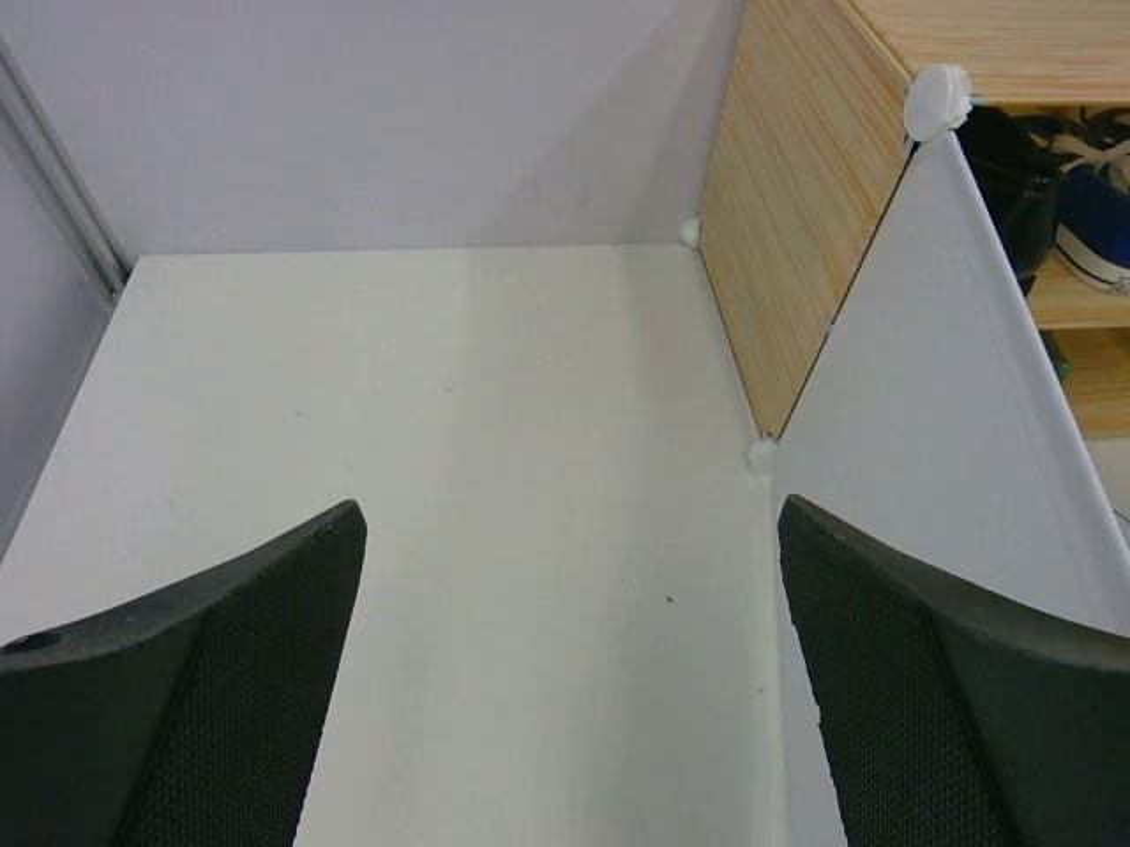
Is the white corner connector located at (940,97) more than 10 mm wide from edge to edge?
yes
With the wrist camera held in place, toward which side should the white corner connector be moved to centre it horizontally in the image?
left
